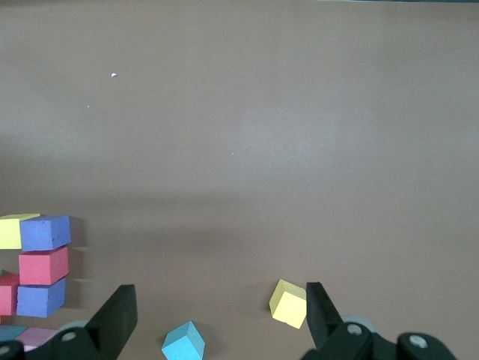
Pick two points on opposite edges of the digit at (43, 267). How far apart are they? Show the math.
Physical span ~ 6.6 cm
Opposite edges: (43, 251), (44, 285)
Span in the image = sqrt((44 - 43)**2 + (285 - 251)**2) = 34 px
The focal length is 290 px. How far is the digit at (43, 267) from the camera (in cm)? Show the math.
Depth = focal length * physical span / span in the image = 290 * 6.6 / 34 = 56.3 cm
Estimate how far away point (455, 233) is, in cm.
61.5
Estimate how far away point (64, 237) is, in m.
0.599
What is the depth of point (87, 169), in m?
0.607
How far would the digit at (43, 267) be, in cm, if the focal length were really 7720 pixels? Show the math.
Depth = focal length * physical span / span in the image = 7720 * 6.6 / 34 = 1498.6 cm
